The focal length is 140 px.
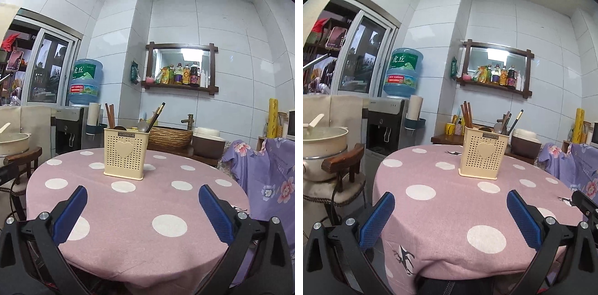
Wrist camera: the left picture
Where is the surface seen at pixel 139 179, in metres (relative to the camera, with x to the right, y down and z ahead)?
(-0.024, 0.104, 0.445)

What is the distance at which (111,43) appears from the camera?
1016 millimetres

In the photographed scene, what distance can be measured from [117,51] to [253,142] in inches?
61.08

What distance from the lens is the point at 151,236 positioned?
8.23 inches

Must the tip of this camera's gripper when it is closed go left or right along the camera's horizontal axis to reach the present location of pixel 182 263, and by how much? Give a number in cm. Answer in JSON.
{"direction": "right", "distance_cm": 5.8}

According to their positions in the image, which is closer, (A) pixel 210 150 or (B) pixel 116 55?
(A) pixel 210 150

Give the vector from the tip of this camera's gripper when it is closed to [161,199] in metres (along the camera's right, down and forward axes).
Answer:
(0.041, 0.099, 0.218)

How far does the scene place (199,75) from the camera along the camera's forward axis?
1.102m

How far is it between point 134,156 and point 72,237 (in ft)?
0.982

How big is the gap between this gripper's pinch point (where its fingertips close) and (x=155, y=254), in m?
0.137

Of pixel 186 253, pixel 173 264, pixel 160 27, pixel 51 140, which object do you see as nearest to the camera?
pixel 173 264

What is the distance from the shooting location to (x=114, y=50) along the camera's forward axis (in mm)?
1018

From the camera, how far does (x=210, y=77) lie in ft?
3.670

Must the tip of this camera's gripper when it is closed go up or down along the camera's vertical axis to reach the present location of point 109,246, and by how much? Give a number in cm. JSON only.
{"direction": "down", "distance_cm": 12.1}

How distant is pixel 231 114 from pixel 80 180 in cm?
133.9

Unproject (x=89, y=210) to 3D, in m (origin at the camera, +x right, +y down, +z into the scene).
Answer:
(-0.122, 0.135, 0.254)

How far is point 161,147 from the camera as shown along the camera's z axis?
1.015m

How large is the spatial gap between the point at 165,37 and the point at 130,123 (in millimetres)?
1096

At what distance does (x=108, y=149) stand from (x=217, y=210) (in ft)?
1.289

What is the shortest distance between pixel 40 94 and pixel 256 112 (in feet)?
6.569

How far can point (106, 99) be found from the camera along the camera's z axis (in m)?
1.118

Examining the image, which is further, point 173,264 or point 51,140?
point 51,140

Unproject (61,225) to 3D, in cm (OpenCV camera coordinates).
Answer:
(-5.1, 4.7, 6.1)

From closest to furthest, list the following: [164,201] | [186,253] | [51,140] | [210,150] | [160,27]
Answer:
[186,253], [164,201], [210,150], [51,140], [160,27]

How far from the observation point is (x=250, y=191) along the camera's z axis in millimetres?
645

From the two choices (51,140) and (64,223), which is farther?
(51,140)

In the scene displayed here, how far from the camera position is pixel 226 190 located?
405mm
